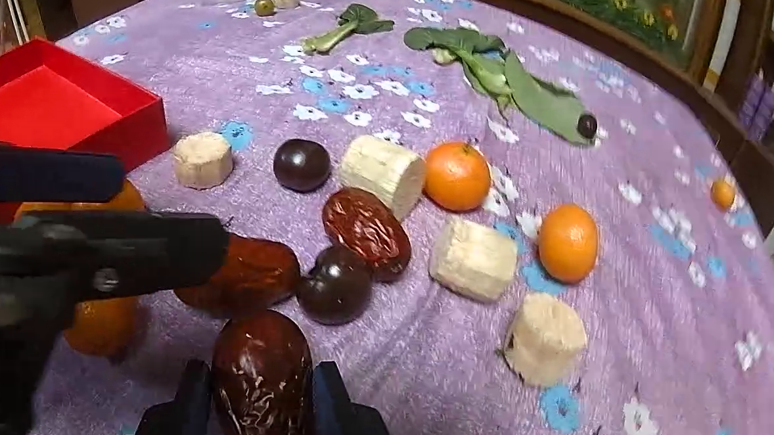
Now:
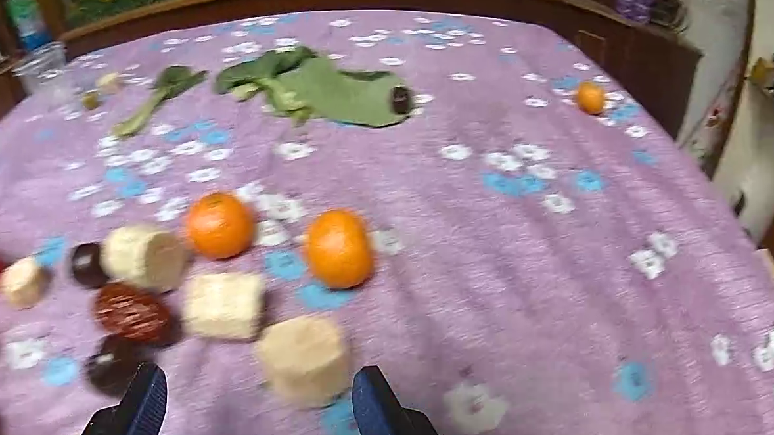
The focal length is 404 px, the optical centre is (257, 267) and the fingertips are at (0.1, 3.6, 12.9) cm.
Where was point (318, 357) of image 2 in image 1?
[573, 338]
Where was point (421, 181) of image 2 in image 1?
[606, 208]
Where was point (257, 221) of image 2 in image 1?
[488, 186]
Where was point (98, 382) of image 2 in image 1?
[313, 297]
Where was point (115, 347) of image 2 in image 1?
[341, 262]
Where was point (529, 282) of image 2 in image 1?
[677, 332]
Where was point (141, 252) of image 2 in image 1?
[402, 168]
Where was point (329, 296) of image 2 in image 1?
[544, 283]
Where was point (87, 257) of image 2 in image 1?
[298, 155]
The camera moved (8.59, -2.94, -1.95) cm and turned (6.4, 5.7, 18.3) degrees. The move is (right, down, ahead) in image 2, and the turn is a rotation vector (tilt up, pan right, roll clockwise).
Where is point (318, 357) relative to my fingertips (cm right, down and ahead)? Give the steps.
Match in image 1: (573, 338)
Lens distortion: too large to triangulate
Depth ≈ 14.2 cm
Right of the camera = (x - centre x) · depth / focal length = (318 - 257) · 14.2 / 404 = 2.1 cm
Down from the camera = (y - centre y) · depth / focal length = (357 - 267) · 14.2 / 404 = 3.2 cm
From the fingertips = (right, down, depth) - fingertips = (2.1, 3.2, 14.2) - (0.1, 3.6, 12.9) = (2.0, -0.4, 1.3) cm
Is that point where the fingertips would close? maybe
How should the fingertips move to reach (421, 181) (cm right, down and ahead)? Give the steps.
Match in image 1: (606, 208)
Lens distortion: too large to triangulate
Depth ≈ 23.5 cm
Right of the camera ≈ 10.3 cm
Down from the camera ≈ -5.4 cm
From the fingertips = (right, down, depth) - fingertips = (10.3, -5.4, 23.5) - (0.1, 3.6, 12.9) = (10.2, -9.0, 10.6) cm
Is that point where the fingertips would close? no
